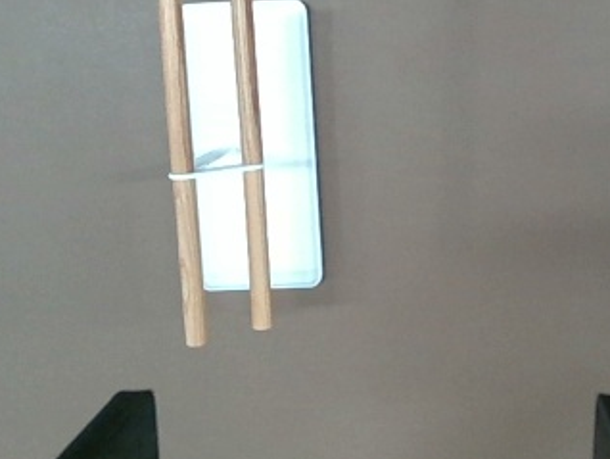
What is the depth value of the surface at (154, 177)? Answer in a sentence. Looking through the camera, the surface at (154, 177) is about 65.4 cm away.
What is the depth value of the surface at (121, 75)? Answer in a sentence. Looking through the camera, the surface at (121, 75) is about 64.0 cm away.
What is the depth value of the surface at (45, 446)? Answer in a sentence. Looking through the camera, the surface at (45, 446) is about 72.5 cm away.
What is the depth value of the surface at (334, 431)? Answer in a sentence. Looking through the camera, the surface at (334, 431) is about 68.0 cm away.
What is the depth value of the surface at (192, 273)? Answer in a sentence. Looking through the camera, the surface at (192, 273) is about 53.5 cm away.
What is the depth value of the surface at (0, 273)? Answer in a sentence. Looking through the camera, the surface at (0, 273) is about 69.5 cm away.
